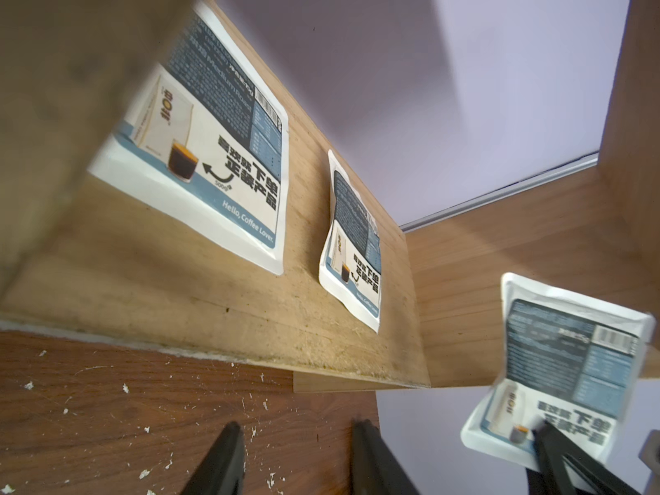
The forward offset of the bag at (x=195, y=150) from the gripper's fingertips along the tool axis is 2.7 inches.
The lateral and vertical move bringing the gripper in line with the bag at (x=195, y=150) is 1.7 inches left and 3.0 inches up.
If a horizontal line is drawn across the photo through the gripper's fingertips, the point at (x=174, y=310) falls above it.
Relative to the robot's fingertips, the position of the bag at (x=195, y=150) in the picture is higher.
